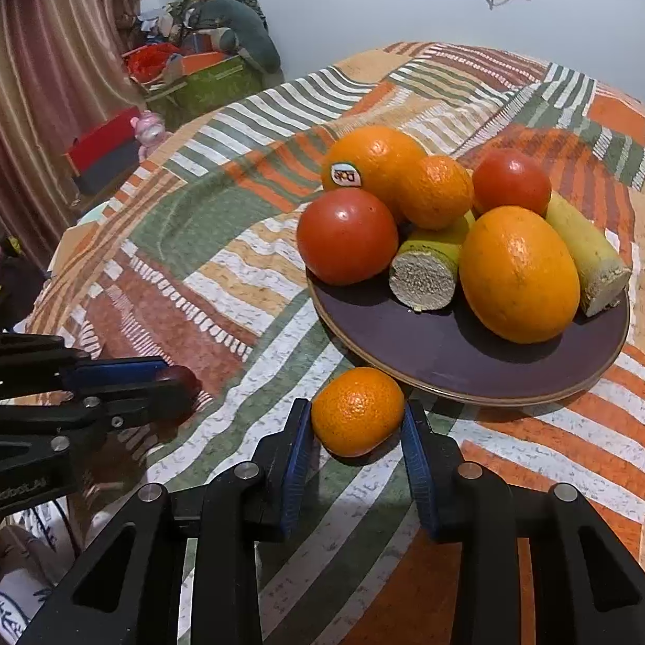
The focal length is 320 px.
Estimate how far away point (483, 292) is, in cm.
12.1
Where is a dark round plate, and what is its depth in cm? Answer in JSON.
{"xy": [443, 351], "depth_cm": 14.5}
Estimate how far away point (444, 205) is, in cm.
13.3
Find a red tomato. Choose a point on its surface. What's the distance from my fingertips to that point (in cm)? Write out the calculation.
Where the fingertips would meet: at (357, 420), depth: about 12.9 cm
Red tomato: at (347, 236), depth: about 13.6 cm
Forward = object depth - fingertip depth = 13.6 - 12.9 = 0.7 cm
Right of the fingertips: about -0.4 cm
Down from the fingertips: about -7.8 cm
Distance = sqrt(forward^2 + right^2 + down^2) = sqrt(0.7^2 + (-0.4)^2 + (-7.8)^2) = 7.8 cm
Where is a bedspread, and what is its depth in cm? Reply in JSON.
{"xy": [190, 271], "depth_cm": 19.4}
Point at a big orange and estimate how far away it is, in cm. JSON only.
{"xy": [519, 278], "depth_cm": 10.9}
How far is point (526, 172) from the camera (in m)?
0.13
